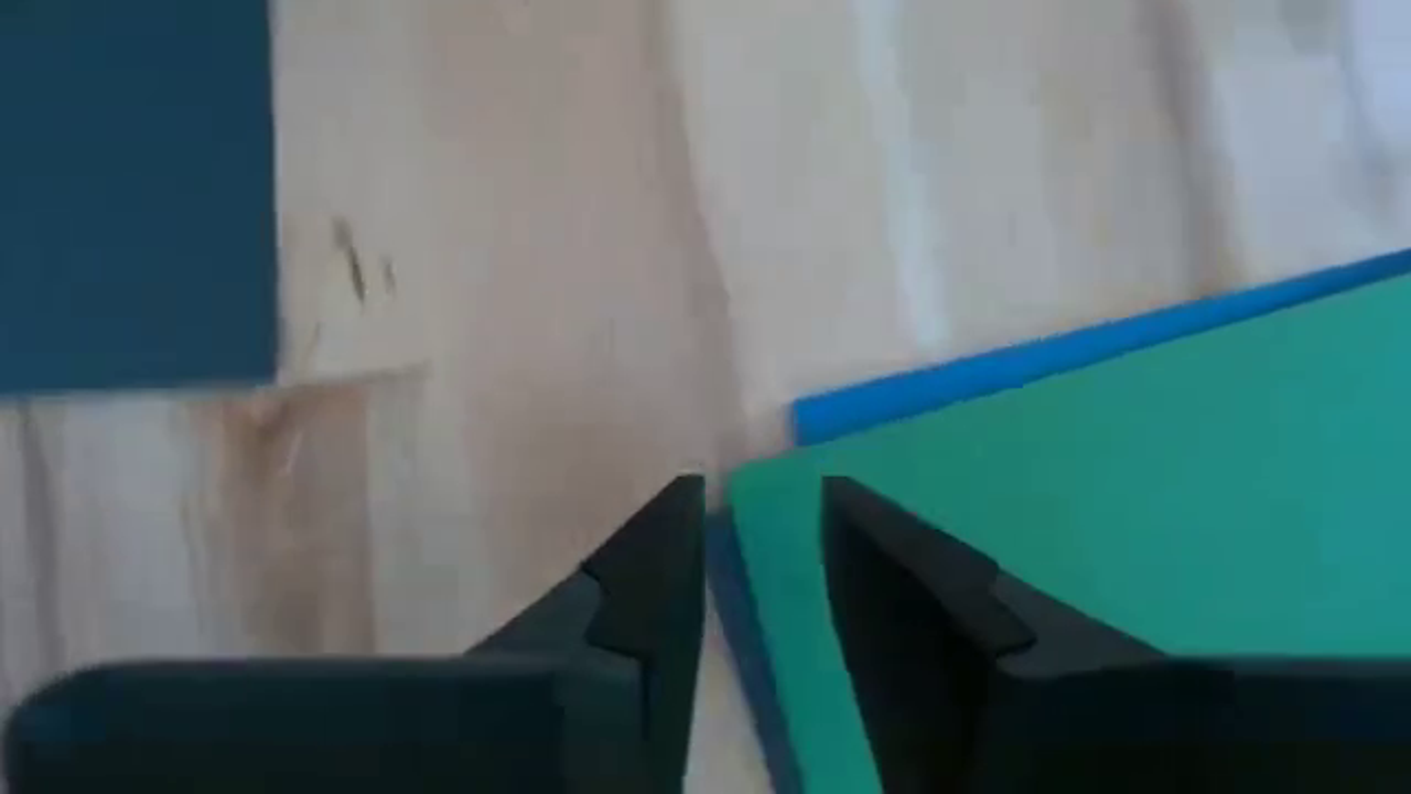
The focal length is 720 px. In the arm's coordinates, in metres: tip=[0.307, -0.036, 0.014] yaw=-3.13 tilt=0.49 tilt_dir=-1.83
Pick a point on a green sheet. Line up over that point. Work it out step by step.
Green sheet: pixel (1178, 484)
Where the gripper would land: (739, 512)
Gap right in the picture ≈ 0.097 m
Gap up in the picture ≈ 0.006 m
Picture right, in the arm's axes = (cos(yaw), sin(yaw)) = (cos(-3.13), sin(-3.13)) = (-1.000, -0.012)
Picture up, in the arm's axes = (-sin(yaw), cos(yaw)) = (0.012, -1.000)
Move = gap right × picture right + gap up × picture up = 0.097 × (-1.000, -0.012) + 0.006 × (0.012, -1.000) = (-0.097, -0.007) m
New position = tip + move = (0.307, -0.036) + (-0.097, -0.007) = (0.210, -0.043) m
Length of the move = √((-0.097)² + (-0.007)²) = 0.097 m
Lined up already (within 0.02 m)? 0.097 ≥ 0.02, so no
